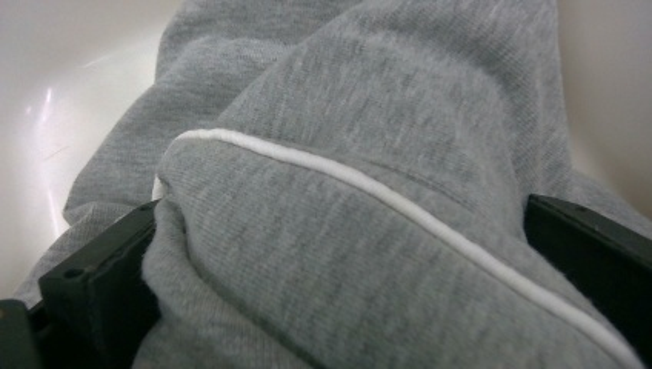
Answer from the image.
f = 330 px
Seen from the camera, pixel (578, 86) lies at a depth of 12.5 cm.
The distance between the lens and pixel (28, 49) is 14.9 cm.
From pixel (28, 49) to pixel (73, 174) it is 6.9 cm.
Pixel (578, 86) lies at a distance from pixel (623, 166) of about 3.3 cm.
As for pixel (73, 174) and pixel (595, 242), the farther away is pixel (73, 174).
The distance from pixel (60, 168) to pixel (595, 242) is 17.3 cm.
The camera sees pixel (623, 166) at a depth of 11.5 cm.
